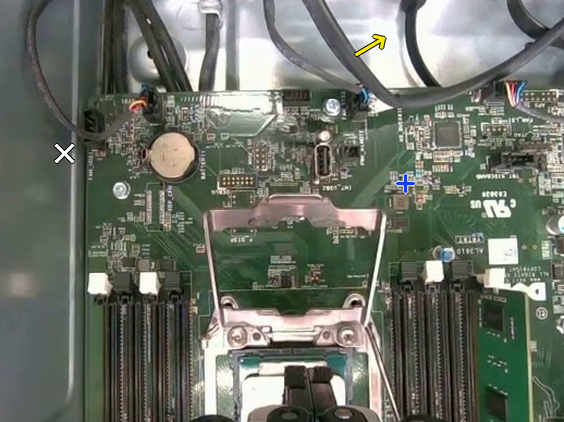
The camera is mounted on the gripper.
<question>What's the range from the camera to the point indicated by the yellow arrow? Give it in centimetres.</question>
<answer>Around 21.1 cm</answer>
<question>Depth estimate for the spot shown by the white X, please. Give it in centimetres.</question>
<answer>Around 18.0 cm</answer>
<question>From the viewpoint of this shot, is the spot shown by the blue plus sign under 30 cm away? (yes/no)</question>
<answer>Yes</answer>
